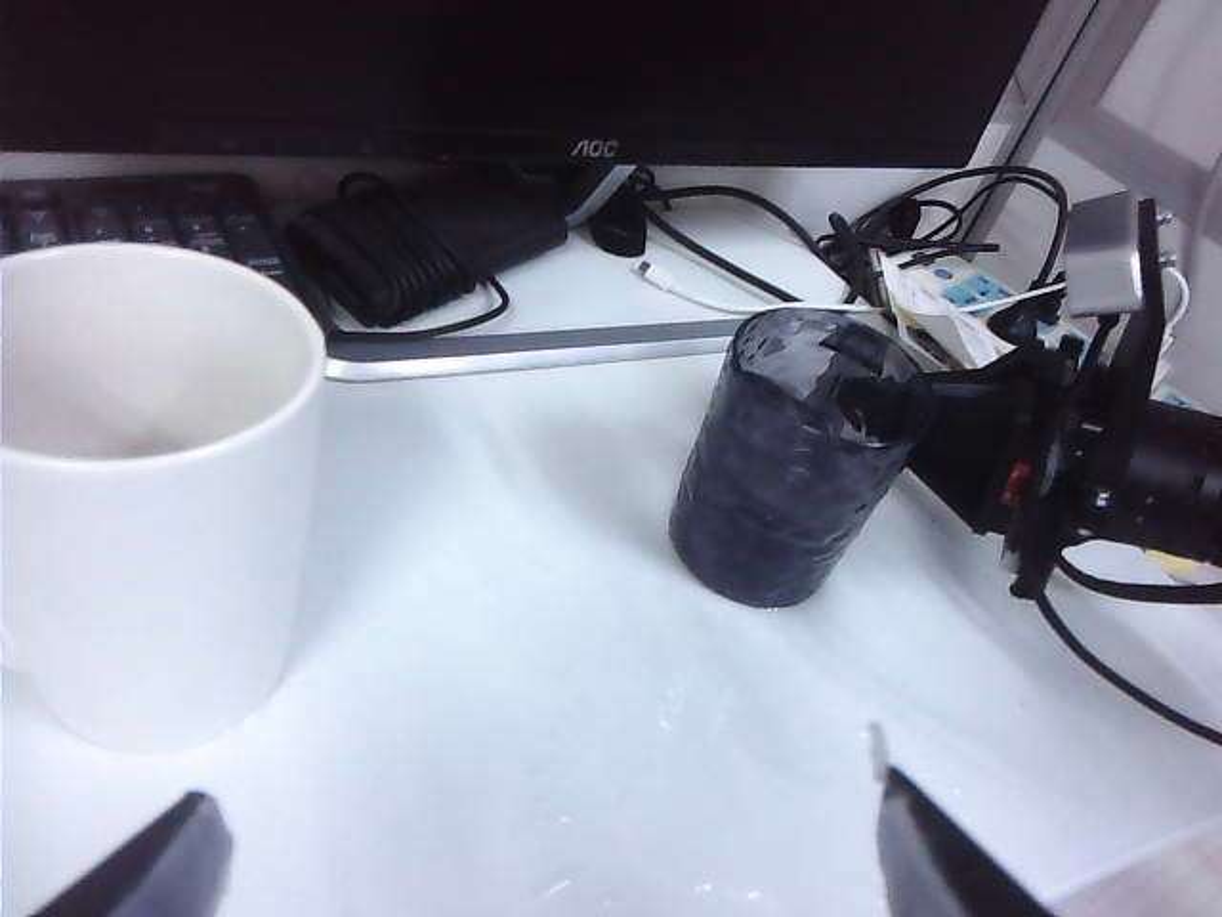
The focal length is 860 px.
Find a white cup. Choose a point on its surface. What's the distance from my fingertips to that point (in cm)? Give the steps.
Where the fingertips would meet: at (542, 808), depth: about 9.5 cm
White cup: at (163, 367), depth: about 24.1 cm
Forward = object depth - fingertip depth = 24.1 - 9.5 = 14.6 cm
Right of the fingertips: about -11.9 cm
Down from the fingertips: about -6.4 cm
Distance = sqrt(forward^2 + right^2 + down^2) = sqrt(14.6^2 + (-11.9)^2 + (-6.4)^2) = 19.9 cm
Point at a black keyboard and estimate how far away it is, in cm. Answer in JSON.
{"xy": [210, 214], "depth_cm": 41.0}
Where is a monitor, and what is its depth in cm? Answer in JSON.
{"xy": [434, 81], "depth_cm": 36.1}
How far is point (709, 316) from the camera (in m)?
0.511
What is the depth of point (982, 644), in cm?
37.2
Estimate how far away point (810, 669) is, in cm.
33.9
